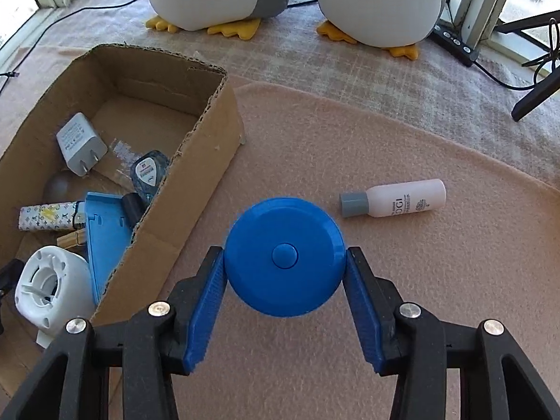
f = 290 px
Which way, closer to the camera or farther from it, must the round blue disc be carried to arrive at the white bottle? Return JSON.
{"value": "farther"}
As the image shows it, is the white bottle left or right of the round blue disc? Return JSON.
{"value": "right"}
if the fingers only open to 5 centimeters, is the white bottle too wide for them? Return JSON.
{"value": false}
